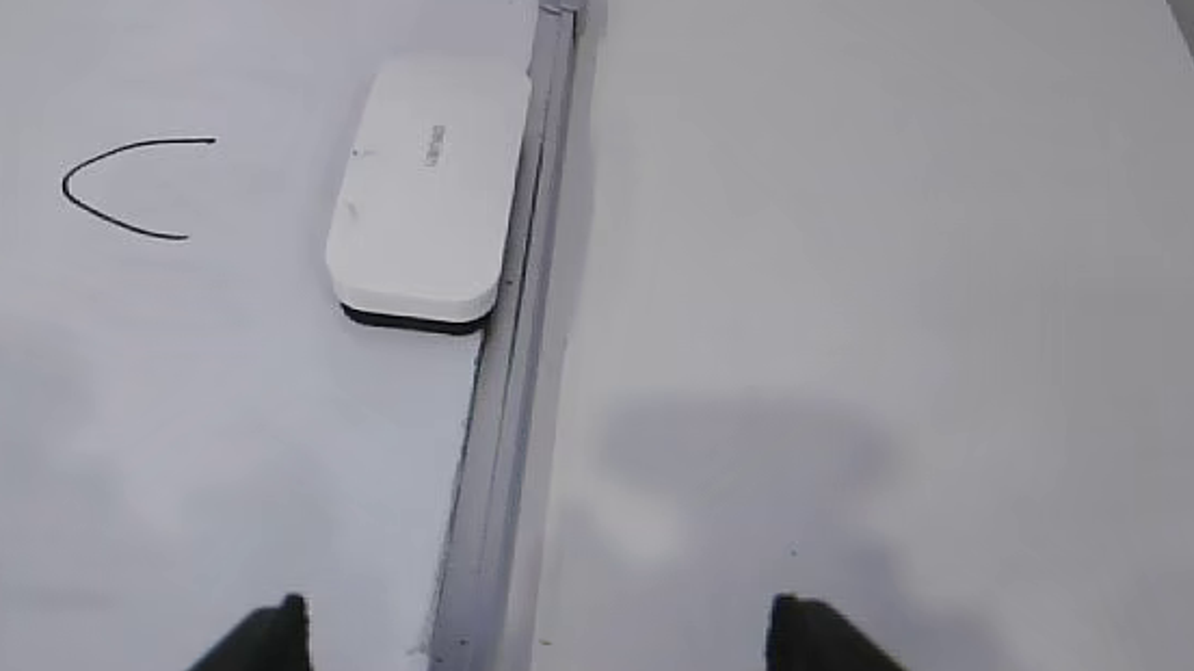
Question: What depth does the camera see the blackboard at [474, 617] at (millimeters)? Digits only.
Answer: 322

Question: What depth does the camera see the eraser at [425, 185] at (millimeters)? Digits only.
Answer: 380

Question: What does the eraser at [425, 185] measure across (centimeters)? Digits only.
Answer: 6.1

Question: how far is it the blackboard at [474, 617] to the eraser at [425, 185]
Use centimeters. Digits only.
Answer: 15.8

